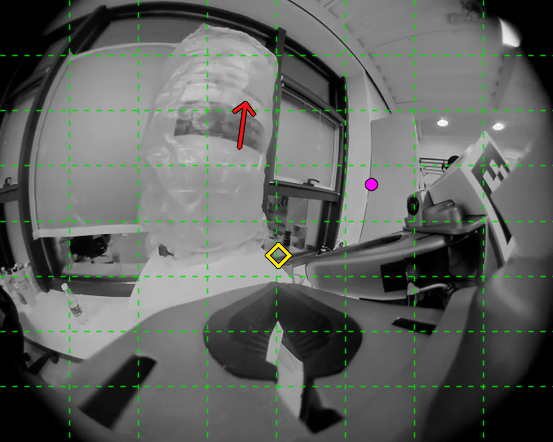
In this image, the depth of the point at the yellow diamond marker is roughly 128.9 cm.
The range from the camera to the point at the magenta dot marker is 101.2 cm.
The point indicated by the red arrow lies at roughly 17.4 cm from the camera.
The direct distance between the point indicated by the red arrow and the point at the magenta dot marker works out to 123.6 cm.
